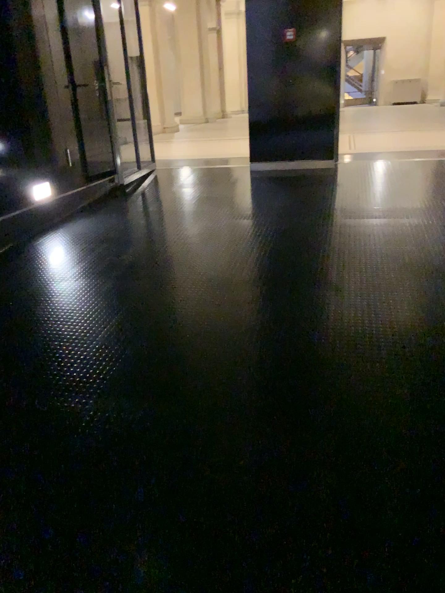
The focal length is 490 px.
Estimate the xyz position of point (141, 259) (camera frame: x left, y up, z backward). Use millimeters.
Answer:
(585, 223, -3598)

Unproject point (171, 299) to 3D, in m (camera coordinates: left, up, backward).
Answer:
(0.30, -0.05, -2.94)

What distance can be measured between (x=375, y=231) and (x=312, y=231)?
1.54ft

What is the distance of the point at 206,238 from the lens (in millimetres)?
3891

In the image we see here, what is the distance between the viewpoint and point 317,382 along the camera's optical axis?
209 centimetres

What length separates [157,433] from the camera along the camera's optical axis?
1.88m

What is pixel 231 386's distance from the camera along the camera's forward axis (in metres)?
2.11

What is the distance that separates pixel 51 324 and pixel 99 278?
665 millimetres

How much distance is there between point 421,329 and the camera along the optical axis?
2.45m

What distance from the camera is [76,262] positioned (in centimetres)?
361

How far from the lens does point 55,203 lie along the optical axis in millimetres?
4562

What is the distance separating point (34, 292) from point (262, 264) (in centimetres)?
148

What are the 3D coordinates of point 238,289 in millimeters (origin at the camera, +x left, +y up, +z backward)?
(-104, 3, -2982)

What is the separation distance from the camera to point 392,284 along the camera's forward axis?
2.93 meters

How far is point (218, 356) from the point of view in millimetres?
2328

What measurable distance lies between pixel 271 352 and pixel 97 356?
845 mm
